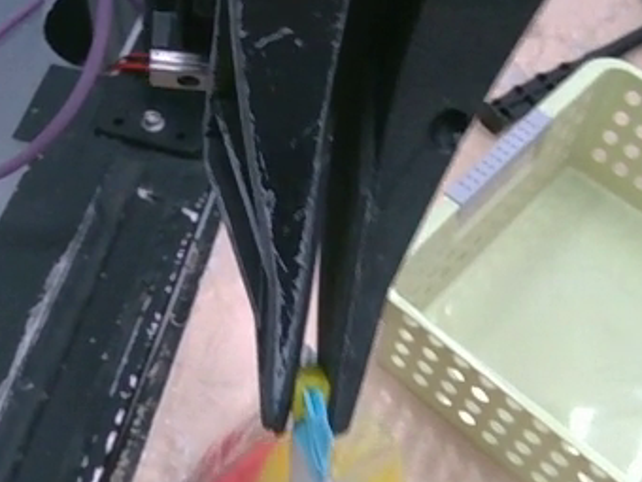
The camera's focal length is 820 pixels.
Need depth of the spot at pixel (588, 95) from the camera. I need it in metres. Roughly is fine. It's about 0.47 metres away.
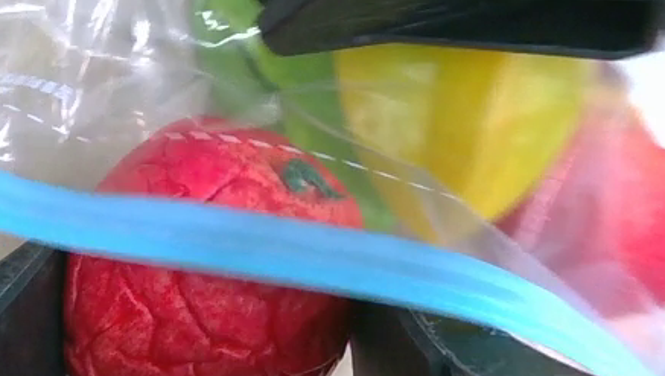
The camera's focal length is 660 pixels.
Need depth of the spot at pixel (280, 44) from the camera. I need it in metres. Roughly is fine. It's about 0.14 metres away.
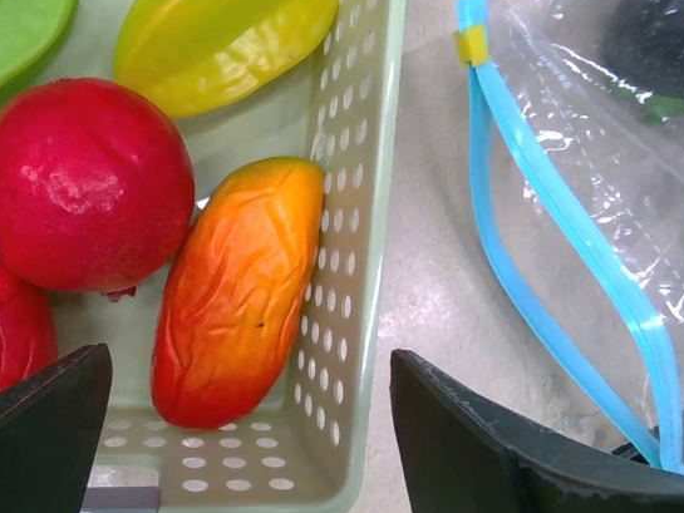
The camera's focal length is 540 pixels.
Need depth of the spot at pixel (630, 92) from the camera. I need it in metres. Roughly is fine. It's about 0.30 metres away.
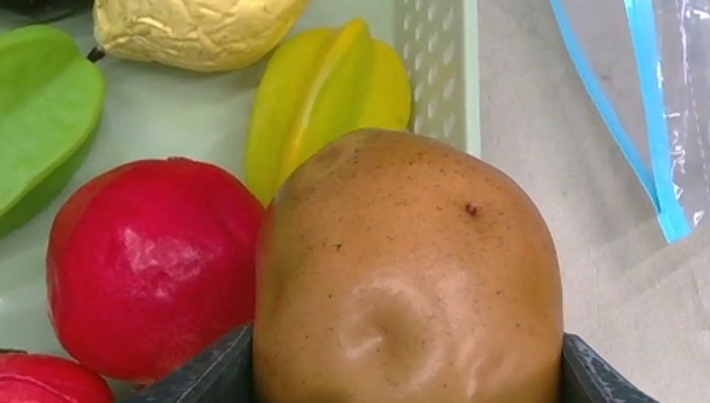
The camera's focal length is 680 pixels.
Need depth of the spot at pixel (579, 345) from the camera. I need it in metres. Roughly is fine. It's about 0.12 metres away.
